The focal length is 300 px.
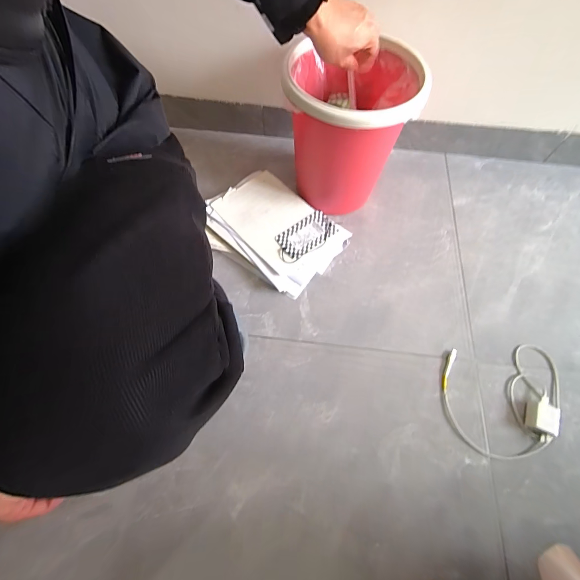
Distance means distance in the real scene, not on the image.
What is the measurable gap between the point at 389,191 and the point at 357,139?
0.226 meters

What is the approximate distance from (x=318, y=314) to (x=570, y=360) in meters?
0.513

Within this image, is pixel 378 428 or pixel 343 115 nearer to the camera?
pixel 343 115

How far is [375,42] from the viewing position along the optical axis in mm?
454

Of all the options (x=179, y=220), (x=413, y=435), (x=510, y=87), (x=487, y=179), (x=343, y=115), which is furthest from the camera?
(x=487, y=179)

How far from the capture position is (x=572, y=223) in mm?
756

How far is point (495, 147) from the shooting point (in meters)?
0.807

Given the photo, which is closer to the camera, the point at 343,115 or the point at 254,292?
the point at 343,115

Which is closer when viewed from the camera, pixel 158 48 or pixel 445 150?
pixel 158 48

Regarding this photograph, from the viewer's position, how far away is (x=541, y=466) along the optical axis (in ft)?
1.723

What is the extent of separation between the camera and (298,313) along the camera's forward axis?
2.105ft

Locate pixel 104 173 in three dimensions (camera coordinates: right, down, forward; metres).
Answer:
(-0.188, -0.118, 0.304)

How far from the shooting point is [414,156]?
2.755ft

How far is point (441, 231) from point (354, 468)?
56.4 centimetres

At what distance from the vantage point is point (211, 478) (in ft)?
1.708

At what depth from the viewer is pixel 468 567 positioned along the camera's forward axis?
1.491ft

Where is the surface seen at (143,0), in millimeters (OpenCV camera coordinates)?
(-258, -507, 526)

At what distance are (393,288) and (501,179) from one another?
47.0cm

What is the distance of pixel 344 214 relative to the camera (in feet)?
2.432

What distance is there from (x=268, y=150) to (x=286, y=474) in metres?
0.790

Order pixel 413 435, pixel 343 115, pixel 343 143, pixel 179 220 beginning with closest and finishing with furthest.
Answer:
pixel 179 220 → pixel 343 115 → pixel 413 435 → pixel 343 143

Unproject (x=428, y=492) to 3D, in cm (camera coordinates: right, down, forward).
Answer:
(23.3, 34.1, 50.4)

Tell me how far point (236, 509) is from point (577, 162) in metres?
1.175
